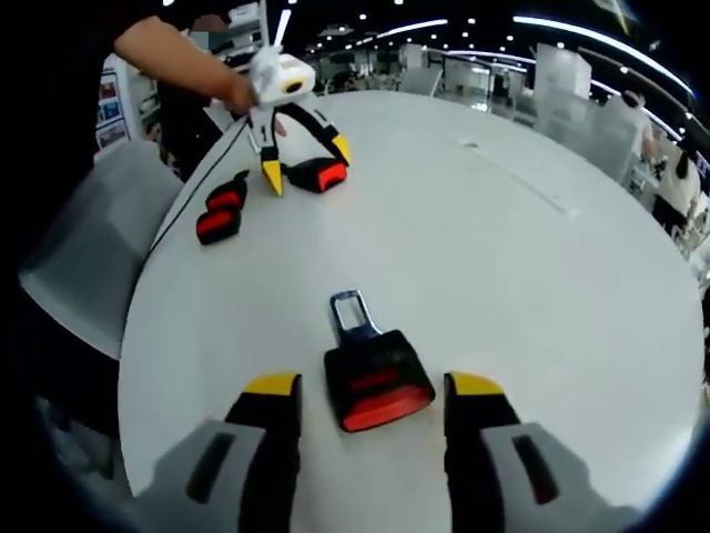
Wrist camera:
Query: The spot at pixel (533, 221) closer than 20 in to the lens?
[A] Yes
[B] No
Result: A
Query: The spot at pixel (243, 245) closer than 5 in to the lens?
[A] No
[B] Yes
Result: A
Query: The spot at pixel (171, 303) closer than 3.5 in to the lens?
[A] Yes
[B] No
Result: B
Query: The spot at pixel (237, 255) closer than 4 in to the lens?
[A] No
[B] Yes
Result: A
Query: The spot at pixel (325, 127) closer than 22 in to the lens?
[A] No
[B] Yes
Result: B
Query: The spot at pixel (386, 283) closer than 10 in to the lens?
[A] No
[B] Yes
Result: B
